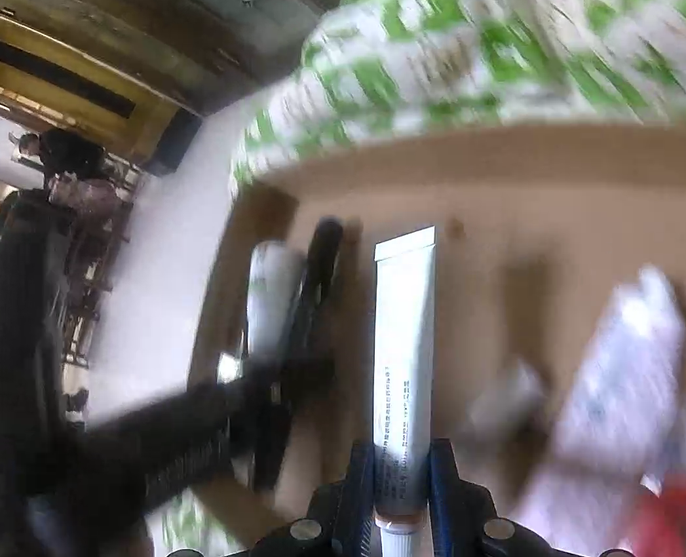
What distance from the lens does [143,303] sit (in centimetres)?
194.7

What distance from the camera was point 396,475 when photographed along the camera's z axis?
0.101m

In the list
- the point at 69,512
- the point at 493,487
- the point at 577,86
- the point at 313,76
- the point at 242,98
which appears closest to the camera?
the point at 69,512

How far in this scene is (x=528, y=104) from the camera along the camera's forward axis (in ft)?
0.573

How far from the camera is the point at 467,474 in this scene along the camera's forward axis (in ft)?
0.435

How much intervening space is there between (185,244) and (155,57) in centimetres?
108.3

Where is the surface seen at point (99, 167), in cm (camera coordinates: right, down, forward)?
(-202.5, -100.1, 283.3)

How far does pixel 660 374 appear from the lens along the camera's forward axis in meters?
0.091

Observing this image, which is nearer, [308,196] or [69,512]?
[69,512]

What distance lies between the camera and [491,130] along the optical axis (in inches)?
5.99

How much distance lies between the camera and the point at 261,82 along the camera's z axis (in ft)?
5.824

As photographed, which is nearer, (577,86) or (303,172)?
(577,86)

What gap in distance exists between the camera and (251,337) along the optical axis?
0.205 meters

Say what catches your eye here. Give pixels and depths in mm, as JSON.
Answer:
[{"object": "white tube", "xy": [406, 352], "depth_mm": 109}]

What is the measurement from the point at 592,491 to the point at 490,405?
0.050m

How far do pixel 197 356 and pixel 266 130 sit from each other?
159 millimetres

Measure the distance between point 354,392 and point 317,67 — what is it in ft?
0.610

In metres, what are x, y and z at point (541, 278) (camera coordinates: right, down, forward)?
(0.074, -0.002, 0.140)
